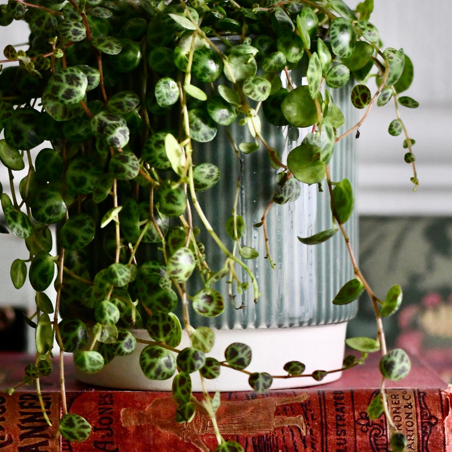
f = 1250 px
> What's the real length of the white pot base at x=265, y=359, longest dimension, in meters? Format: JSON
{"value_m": 0.093}
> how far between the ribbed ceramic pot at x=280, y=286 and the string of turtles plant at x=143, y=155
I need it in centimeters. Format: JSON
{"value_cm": 6.8}
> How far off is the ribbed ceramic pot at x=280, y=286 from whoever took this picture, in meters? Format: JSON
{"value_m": 0.430}
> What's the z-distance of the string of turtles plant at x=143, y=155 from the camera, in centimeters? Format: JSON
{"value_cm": 40.6}
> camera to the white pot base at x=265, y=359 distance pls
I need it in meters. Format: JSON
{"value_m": 0.431}
